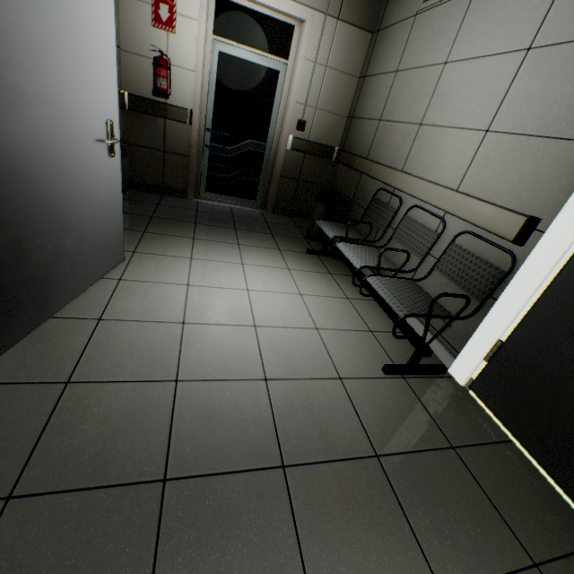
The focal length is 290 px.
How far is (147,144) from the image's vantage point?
12.8 feet

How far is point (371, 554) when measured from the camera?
110 centimetres

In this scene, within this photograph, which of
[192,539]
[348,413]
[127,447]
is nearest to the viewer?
[192,539]

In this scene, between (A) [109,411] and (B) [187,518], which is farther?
(A) [109,411]

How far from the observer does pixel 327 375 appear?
1.87 metres

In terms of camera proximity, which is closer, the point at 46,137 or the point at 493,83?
the point at 46,137

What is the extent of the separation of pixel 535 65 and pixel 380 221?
1.58 m

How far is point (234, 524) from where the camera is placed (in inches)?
42.6

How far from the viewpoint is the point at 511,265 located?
5.99ft

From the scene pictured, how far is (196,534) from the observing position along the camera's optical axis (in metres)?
1.03

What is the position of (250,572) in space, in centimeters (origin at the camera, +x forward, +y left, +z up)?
(98, 12, -97)

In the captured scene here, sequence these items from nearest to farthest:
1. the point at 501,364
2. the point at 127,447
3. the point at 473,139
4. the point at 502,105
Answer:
the point at 127,447
the point at 501,364
the point at 502,105
the point at 473,139

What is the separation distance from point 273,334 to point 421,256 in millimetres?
1476

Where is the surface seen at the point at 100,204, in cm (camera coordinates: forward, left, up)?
(193, 125, 56)

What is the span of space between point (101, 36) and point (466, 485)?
3080 millimetres

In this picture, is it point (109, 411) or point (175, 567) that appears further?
point (109, 411)

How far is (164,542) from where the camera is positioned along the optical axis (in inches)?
39.1

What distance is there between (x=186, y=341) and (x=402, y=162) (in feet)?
8.96

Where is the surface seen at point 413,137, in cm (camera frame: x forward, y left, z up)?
(286, -127, 149)

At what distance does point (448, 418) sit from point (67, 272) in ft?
8.28

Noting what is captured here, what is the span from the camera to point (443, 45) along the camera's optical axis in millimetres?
2596

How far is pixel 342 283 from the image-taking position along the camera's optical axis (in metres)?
3.10

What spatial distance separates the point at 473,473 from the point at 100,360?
6.79 ft
